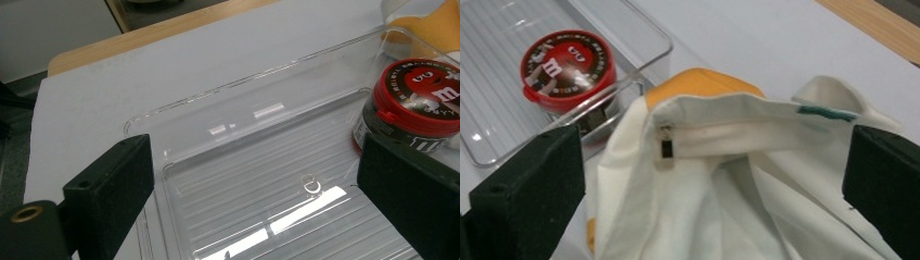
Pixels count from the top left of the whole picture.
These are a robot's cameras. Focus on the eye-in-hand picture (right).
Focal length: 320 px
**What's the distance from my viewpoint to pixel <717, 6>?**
37 cm

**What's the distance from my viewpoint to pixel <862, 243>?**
20 cm

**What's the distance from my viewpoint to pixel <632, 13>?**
36 cm

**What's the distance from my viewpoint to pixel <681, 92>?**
22 cm

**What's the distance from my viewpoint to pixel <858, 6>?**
42 cm

